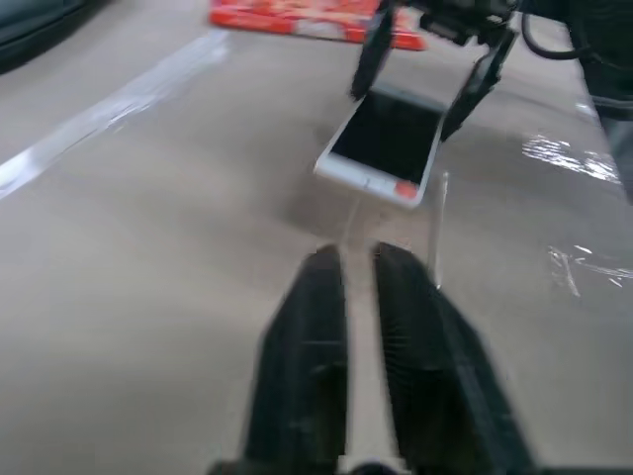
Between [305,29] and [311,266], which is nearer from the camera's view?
[311,266]

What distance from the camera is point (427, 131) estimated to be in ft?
0.808

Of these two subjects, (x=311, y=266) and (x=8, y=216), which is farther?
(x=8, y=216)

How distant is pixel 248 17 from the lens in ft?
1.272

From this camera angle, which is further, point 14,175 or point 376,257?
point 14,175

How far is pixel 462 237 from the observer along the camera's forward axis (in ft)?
0.766

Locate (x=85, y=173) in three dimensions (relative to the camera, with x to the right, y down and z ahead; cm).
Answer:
(-13.1, -3.7, 21.9)

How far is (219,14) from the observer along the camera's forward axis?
0.383 metres

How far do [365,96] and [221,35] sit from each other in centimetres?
18.6

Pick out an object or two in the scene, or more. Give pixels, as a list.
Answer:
- phone [381,144]

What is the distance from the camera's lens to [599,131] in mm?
357

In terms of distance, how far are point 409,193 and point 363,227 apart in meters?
0.035

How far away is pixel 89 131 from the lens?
0.244 metres

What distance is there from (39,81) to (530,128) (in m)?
0.390

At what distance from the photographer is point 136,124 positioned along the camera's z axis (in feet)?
0.842

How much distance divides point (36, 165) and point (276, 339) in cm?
22.1

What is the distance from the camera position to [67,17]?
0.304 metres

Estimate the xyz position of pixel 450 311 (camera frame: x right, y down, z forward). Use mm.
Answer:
(25, 13, 72)
